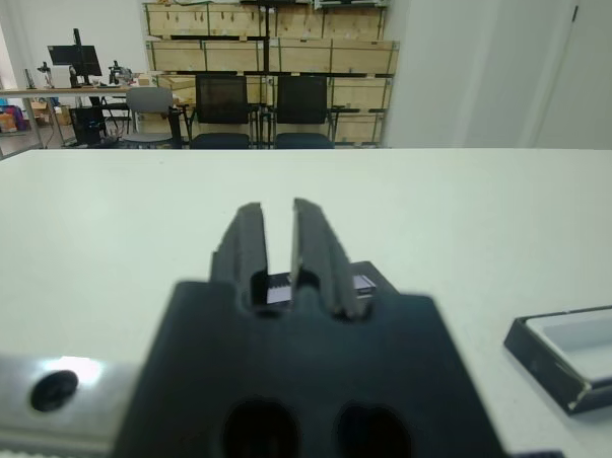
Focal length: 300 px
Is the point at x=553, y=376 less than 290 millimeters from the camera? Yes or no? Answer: yes
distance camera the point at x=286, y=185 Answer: 43.8 centimeters
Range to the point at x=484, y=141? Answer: 284.9 centimeters
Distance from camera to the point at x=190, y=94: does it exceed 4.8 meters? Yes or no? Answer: no
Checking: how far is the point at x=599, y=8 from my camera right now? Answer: 208.0 centimeters
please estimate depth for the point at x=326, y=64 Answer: 286.3 centimeters
